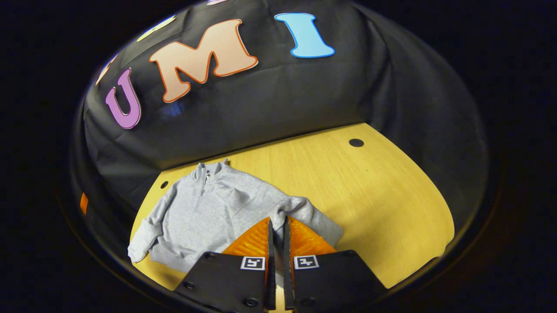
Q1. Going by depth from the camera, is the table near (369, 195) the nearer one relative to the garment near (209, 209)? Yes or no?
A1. yes

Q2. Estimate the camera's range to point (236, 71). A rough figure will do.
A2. around 37 centimetres

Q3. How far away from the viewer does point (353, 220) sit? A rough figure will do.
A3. around 25 centimetres

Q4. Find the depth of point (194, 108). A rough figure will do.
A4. around 43 centimetres

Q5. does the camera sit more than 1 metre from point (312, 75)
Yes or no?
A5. no

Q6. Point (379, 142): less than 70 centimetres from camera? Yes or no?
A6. yes

